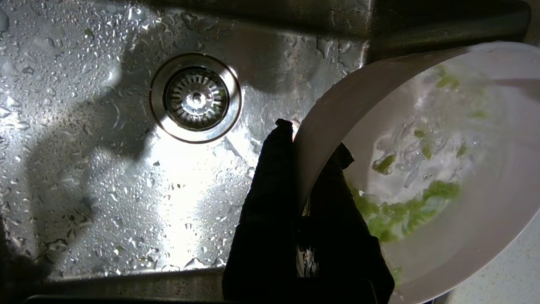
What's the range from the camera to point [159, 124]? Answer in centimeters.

approx. 38.9cm

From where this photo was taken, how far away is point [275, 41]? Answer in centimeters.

approx. 40.2cm

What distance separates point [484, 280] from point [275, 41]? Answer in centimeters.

approx. 40.1cm

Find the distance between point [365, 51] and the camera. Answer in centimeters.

approx. 43.8cm

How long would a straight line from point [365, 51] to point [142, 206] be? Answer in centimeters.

approx. 40.9cm

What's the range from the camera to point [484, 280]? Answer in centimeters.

approx. 33.0cm

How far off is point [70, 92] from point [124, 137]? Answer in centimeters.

approx. 8.2cm

